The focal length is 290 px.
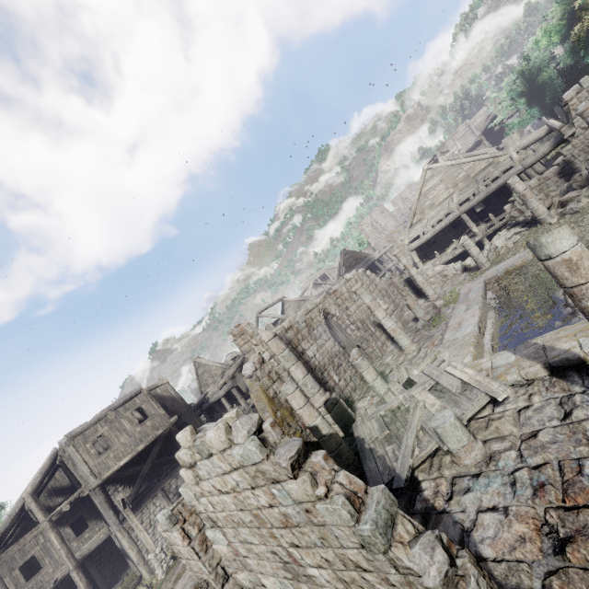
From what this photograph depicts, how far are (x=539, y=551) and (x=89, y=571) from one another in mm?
25874

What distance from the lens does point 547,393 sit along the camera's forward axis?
6.36m

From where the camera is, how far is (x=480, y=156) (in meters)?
20.8

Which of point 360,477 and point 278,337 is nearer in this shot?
point 360,477

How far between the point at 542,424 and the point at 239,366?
19978 mm

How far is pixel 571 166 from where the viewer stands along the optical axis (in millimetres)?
15477

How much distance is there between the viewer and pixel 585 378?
5988 mm

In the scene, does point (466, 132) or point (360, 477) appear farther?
point (466, 132)

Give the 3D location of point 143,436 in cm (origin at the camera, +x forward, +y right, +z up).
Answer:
(1786, -918, -862)

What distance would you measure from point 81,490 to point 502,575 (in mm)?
20833

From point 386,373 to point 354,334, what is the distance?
3108mm

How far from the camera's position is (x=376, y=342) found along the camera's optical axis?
16.8 metres

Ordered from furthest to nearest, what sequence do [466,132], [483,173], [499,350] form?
[466,132] > [483,173] > [499,350]

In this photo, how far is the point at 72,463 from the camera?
17.1 metres

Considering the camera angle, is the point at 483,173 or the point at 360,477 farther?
the point at 483,173

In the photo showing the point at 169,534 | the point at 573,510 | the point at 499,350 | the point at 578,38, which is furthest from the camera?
the point at 578,38

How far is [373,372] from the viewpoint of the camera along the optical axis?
1112 centimetres

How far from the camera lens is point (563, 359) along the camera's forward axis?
21.2ft

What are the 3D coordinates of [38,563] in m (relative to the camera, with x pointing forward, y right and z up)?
(19.16, -16.67, -17.51)

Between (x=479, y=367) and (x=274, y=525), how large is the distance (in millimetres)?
6643

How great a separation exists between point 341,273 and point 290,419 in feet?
102

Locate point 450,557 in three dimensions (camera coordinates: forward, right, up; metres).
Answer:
(3.78, 2.00, -3.37)

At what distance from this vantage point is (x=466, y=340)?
10172mm
